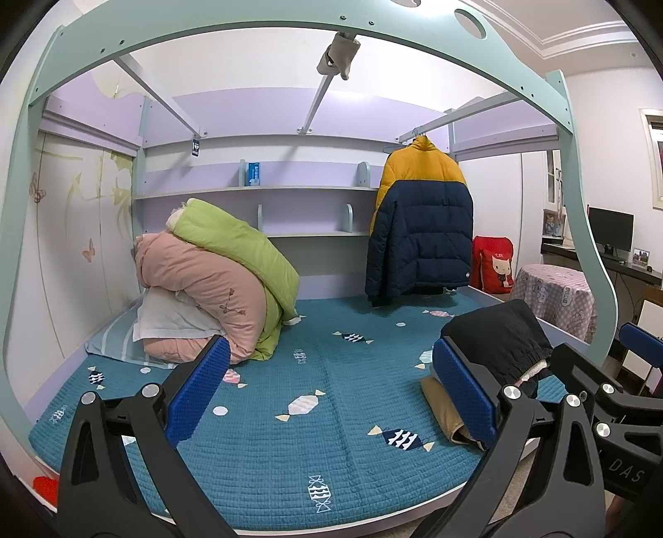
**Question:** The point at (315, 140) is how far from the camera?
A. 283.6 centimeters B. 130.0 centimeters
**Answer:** B

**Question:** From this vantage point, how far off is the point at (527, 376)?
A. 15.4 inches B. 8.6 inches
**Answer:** A

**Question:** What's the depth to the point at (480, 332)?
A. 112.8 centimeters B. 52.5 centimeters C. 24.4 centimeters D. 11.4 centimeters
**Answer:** B

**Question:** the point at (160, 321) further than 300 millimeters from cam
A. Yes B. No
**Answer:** A

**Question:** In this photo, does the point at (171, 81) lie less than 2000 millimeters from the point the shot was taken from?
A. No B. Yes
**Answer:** B

